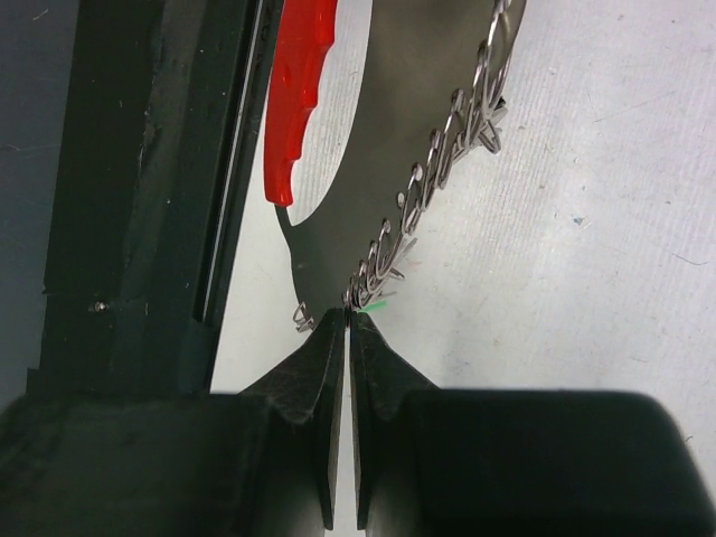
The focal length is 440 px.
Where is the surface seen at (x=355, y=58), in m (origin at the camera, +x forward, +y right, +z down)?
(0.294, 0.000, -0.140)

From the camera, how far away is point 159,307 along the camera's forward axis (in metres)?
0.34

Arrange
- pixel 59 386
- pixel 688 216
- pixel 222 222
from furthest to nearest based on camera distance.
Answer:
pixel 59 386, pixel 222 222, pixel 688 216

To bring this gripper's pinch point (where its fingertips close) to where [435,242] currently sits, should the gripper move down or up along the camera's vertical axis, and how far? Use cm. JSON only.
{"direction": "up", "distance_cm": 3.5}

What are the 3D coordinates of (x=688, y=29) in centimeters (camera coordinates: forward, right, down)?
(25.7, 19.6, -14.0)

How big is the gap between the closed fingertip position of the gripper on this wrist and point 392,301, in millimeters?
157

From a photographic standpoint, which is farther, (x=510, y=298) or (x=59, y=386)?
(x=59, y=386)

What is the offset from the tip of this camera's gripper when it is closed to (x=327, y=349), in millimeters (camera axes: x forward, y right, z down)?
(-44, -4, 1)

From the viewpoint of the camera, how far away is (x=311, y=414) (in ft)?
0.21

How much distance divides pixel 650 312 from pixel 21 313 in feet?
1.54

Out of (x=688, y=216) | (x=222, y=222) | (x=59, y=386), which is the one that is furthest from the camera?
(x=59, y=386)

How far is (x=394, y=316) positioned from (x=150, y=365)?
0.20 meters

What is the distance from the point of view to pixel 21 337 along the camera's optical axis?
362 mm

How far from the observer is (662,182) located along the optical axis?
0.27 metres

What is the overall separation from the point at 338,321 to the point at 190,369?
0.815 feet

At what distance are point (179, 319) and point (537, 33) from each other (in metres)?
0.32

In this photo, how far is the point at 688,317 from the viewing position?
27.0 cm

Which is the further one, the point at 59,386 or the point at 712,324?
the point at 59,386

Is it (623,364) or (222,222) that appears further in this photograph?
(222,222)

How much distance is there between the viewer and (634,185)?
270 mm

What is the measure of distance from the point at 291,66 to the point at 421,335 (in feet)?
0.67

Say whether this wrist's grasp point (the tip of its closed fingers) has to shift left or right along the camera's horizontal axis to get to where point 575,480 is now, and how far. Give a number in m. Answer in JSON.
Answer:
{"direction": "right", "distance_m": 0.018}

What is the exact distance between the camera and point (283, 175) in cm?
17.6

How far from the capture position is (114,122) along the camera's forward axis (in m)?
0.33

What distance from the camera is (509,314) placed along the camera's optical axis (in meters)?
0.29

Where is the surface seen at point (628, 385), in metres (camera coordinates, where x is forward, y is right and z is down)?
(0.280, 0.175, 0.076)

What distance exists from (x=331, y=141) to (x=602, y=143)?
6.79 inches
